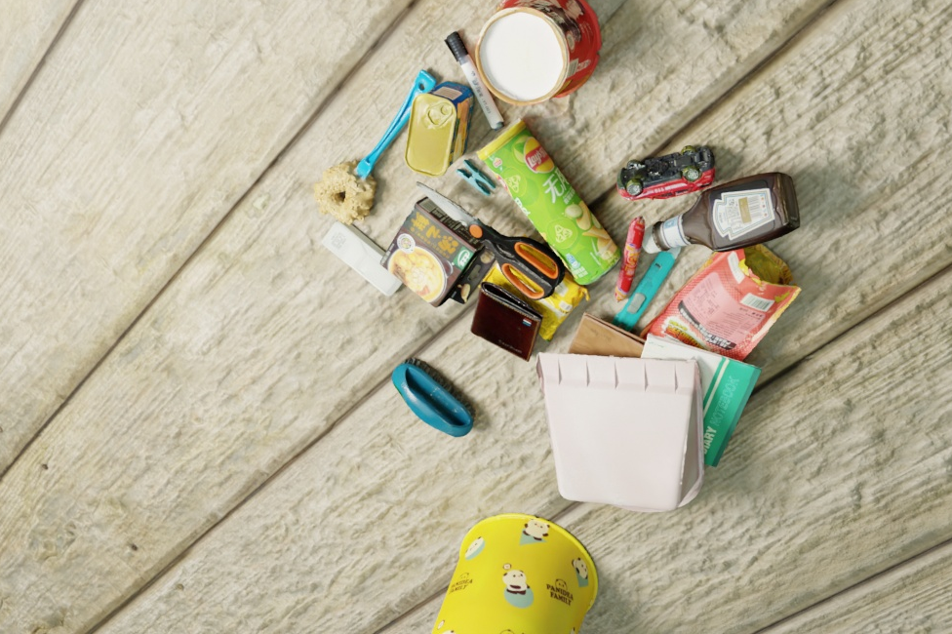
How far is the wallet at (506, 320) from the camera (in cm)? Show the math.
Opposite edges: (476, 305), (537, 336)
Real size across the line of sight ~ 9.2 cm
Apparent size = sqrt((537 - 476)**2 + (336 - 305)**2) = 68 px
Focal length ~ 900 px
Depth = focal length * real size / apparent size = 900 * 9.2 / 68 = 121.8 cm
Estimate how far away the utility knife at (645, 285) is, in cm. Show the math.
Opposite edges: (675, 247), (621, 327)
Real size across the line of sight ~ 12.5 cm
Apparent size = sqrt((675 - 621)**2 + (327 - 247)**2) = 97 px
Depth = focal length * real size / apparent size = 900 * 12.5 / 97 = 116.0 cm
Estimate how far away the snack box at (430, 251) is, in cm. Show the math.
Opposite edges: (398, 229), (477, 287)
Real size across the line of sight ~ 13.2 cm
Apparent size = sqrt((477 - 398)**2 + (287 - 229)**2) = 98 px
Depth = focal length * real size / apparent size = 900 * 13.2 / 98 = 121.2 cm
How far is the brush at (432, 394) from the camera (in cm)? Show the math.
Opposite edges: (396, 366), (467, 434)
Real size across the line of sight ~ 14.2 cm
Apparent size = sqrt((467 - 396)**2 + (434 - 366)**2) = 98 px
Depth = focal length * real size / apparent size = 900 * 14.2 / 98 = 130.4 cm
